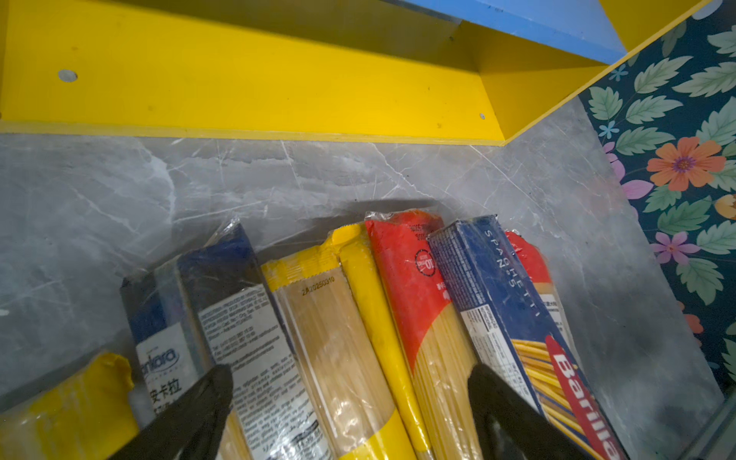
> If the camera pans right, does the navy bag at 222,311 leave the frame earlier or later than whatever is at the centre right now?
earlier
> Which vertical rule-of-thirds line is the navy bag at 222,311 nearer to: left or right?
left
